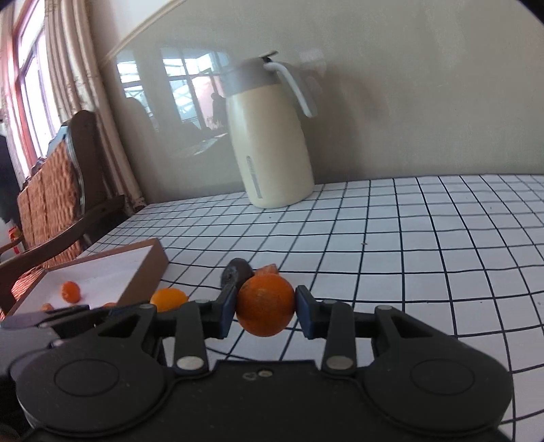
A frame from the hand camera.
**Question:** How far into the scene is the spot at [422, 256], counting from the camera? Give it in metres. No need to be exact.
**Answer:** 0.24

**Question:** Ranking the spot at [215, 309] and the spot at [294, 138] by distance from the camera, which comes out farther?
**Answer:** spot at [294, 138]

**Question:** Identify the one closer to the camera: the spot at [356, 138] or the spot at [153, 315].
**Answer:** spot at [153, 315]

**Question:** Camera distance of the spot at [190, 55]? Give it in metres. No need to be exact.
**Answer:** 0.50

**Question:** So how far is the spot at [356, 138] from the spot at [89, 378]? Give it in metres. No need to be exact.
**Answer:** 0.53

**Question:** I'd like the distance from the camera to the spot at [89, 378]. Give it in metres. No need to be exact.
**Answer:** 0.04

